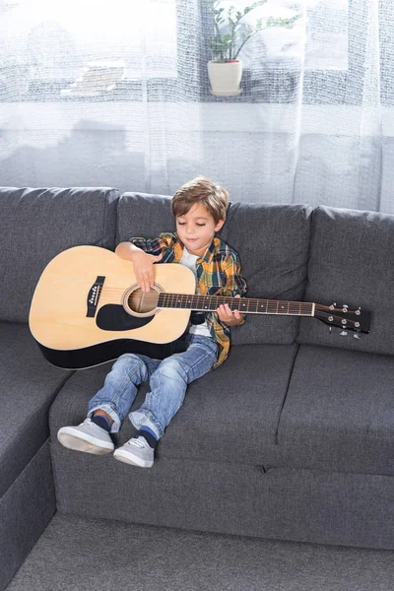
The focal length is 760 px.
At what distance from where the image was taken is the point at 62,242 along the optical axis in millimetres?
2514

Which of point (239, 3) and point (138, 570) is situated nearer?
point (138, 570)

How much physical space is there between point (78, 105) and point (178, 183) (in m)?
0.48

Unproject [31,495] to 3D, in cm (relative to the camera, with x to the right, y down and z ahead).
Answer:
(-47, 56, 212)

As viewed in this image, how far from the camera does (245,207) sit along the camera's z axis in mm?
2447

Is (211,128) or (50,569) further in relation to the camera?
(211,128)

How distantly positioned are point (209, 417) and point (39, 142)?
1.47 metres

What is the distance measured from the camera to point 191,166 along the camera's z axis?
2842 mm

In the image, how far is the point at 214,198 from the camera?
2.27 meters

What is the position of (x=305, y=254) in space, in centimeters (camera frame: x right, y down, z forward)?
(35, -13, 241)

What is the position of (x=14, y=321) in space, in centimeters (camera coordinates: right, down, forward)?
(-63, 9, 262)

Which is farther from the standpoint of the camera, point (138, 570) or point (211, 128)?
point (211, 128)

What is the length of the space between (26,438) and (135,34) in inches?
59.6

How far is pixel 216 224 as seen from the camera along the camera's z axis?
7.55 ft

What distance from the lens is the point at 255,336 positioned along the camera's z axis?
2.42 metres

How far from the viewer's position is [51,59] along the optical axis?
284 cm

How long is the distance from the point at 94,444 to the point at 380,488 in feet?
2.53

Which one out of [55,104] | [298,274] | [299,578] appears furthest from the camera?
[55,104]

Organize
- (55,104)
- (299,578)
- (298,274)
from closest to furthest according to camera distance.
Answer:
(299,578), (298,274), (55,104)

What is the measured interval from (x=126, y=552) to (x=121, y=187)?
4.63 ft

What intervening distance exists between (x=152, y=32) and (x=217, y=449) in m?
1.53

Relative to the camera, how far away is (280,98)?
2660 millimetres

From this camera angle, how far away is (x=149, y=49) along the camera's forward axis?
2.72 metres
